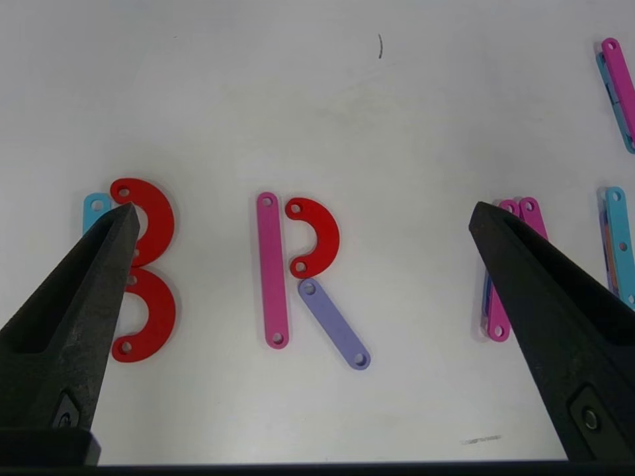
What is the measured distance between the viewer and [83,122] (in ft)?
1.103

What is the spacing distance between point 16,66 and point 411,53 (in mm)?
363

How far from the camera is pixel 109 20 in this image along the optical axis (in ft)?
1.180

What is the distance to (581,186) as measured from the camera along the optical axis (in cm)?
45.3

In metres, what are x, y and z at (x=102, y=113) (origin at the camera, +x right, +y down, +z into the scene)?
(-0.182, -0.105, 0.342)

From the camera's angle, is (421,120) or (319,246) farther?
(421,120)

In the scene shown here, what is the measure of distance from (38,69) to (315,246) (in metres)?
0.279

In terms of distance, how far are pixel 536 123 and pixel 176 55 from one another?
14.21 inches

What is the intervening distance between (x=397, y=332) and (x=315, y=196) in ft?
0.446

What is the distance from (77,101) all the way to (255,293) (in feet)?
0.725

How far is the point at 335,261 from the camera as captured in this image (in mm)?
370

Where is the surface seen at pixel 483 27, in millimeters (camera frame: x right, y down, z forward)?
(174, -223, 466)

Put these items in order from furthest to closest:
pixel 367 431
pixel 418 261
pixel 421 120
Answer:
1. pixel 421 120
2. pixel 418 261
3. pixel 367 431

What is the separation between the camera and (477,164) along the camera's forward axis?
426mm

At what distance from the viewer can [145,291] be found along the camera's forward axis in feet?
1.044

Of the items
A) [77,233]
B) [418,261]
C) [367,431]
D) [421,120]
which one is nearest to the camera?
[77,233]

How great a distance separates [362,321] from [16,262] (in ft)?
0.918

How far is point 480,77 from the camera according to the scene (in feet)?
1.475

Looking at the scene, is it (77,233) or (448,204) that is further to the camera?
(448,204)

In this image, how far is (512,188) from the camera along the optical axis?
0.431 metres

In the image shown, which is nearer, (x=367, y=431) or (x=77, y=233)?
(x=77, y=233)

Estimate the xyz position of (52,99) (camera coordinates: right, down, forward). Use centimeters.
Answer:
(-22.1, -11.6, 33.3)

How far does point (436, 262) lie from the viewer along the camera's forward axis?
39.4cm
